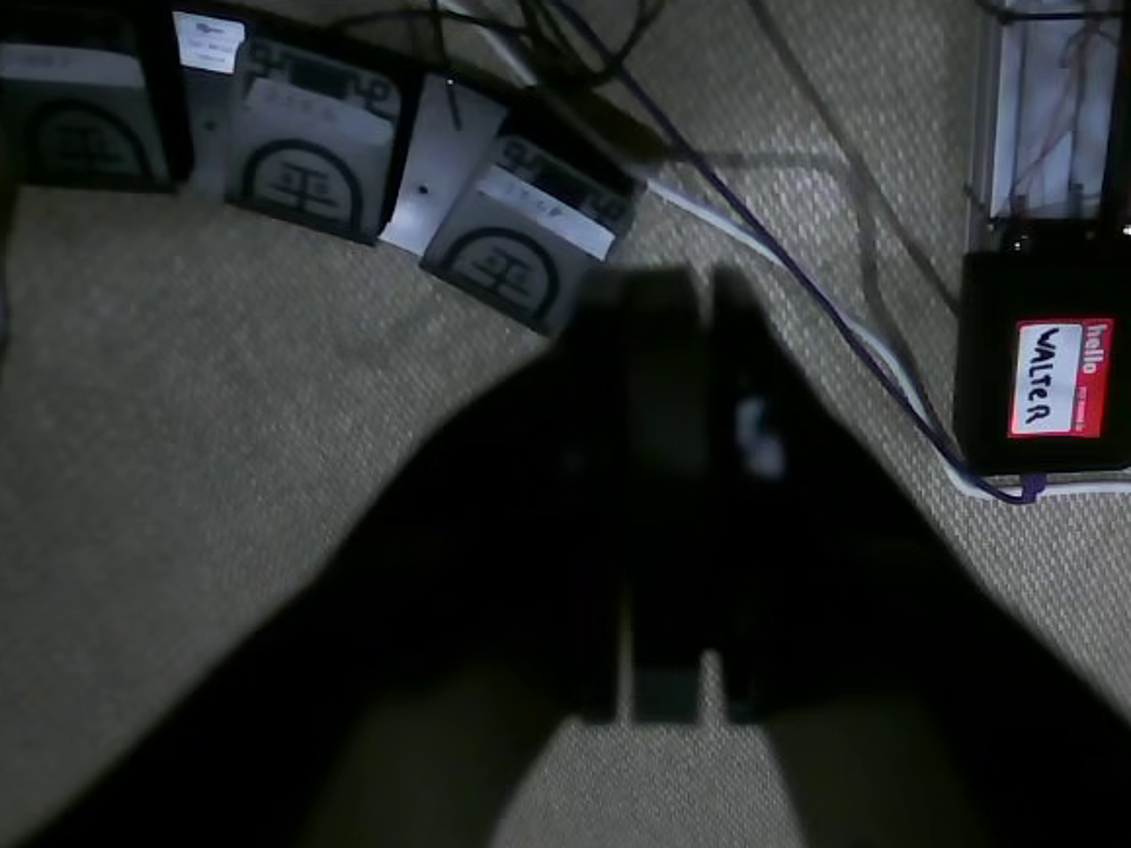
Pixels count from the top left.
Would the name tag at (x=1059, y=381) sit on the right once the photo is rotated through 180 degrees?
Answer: no
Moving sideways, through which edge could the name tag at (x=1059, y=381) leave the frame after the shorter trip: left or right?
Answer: right
